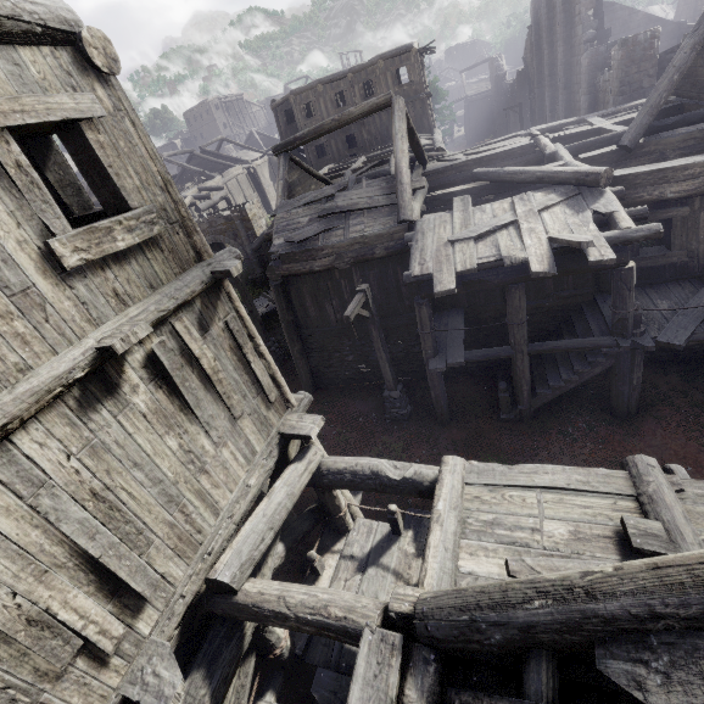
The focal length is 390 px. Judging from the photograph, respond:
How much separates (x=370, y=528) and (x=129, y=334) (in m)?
6.24

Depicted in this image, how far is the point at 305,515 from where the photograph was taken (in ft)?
23.6

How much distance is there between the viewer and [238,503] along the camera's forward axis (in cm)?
535

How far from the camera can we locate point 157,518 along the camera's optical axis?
14.1 feet

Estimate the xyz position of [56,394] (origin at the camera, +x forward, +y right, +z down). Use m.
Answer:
(3.44, -2.62, 0.37)

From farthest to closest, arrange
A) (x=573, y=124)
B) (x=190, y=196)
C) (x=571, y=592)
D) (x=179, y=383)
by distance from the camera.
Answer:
1. (x=190, y=196)
2. (x=573, y=124)
3. (x=179, y=383)
4. (x=571, y=592)

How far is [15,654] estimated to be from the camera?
3.12 m

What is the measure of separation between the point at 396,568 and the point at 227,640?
356 centimetres

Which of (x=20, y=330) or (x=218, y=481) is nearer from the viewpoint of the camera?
(x=20, y=330)

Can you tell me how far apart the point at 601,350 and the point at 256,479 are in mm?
8634

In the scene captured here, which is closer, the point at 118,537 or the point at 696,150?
the point at 118,537

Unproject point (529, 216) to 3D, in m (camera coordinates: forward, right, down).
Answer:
(9.24, 4.22, -3.25)

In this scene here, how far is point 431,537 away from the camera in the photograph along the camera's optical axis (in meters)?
4.43

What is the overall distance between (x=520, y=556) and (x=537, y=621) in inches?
58.8

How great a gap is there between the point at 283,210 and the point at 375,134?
709 inches

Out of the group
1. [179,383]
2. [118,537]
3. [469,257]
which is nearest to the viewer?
[118,537]

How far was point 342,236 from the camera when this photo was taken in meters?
12.1

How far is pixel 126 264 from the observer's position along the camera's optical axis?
166 inches

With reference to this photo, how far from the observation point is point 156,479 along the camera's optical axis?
4.33m

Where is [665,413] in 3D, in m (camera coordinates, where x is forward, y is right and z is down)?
(10.30, 8.20, 1.60)

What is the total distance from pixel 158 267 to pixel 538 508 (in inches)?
209

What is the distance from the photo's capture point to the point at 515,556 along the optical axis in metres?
4.16

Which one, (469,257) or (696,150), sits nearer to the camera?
(469,257)
